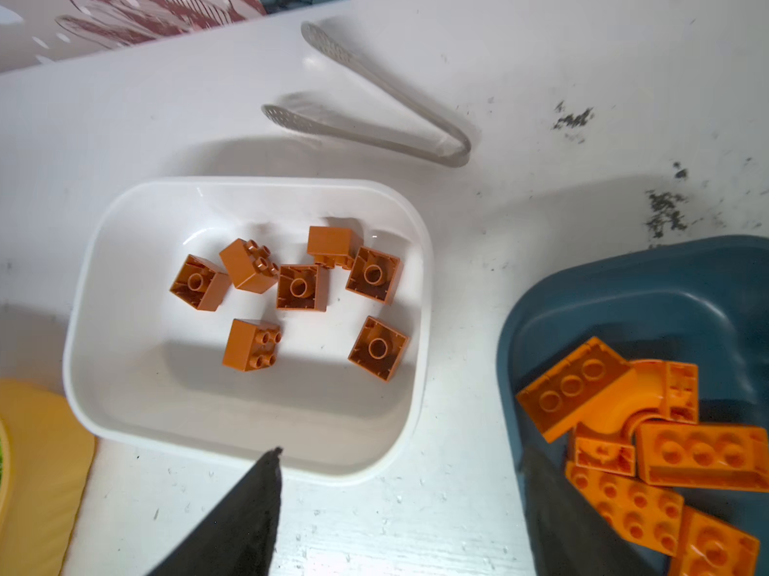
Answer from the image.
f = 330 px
Tell me which is closer to the gripper: the mustard yellow plastic tub near (x=47, y=445) or the orange lego near (x=701, y=456). Use a full sentence.
Between the mustard yellow plastic tub near (x=47, y=445) and the orange lego near (x=701, y=456), my fingertips are closest to the orange lego.
